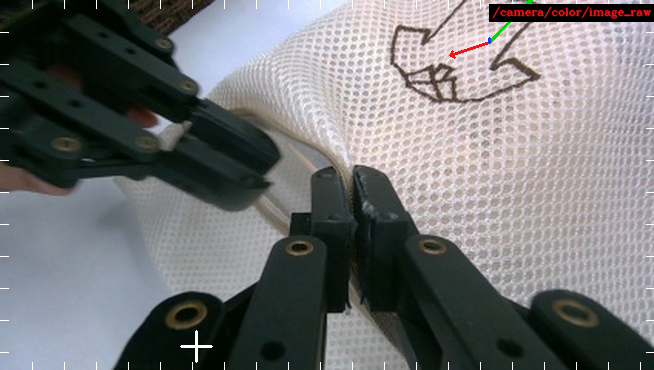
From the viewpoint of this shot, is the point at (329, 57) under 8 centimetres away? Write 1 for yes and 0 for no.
0
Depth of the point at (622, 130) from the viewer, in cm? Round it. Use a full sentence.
The point at (622, 130) has a depth from the camera of 14 centimetres.
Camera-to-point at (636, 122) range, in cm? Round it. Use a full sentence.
The range from the camera to the point at (636, 122) is 14 centimetres.
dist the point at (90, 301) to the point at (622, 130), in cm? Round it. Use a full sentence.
The distance separating the point at (90, 301) and the point at (622, 130) is roughly 28 centimetres.
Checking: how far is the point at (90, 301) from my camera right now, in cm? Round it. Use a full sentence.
From the lens, the point at (90, 301) is about 20 centimetres away.
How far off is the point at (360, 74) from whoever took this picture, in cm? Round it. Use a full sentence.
The depth of the point at (360, 74) is 15 centimetres.
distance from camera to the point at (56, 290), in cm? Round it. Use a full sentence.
As far as I can tell, the point at (56, 290) is 20 centimetres from the camera.
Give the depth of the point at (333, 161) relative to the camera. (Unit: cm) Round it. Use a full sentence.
The point at (333, 161) lies at roughly 12 centimetres from the camera.
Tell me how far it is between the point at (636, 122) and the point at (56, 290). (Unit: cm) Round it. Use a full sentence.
Between the point at (636, 122) and the point at (56, 290), the distance is 32 centimetres.
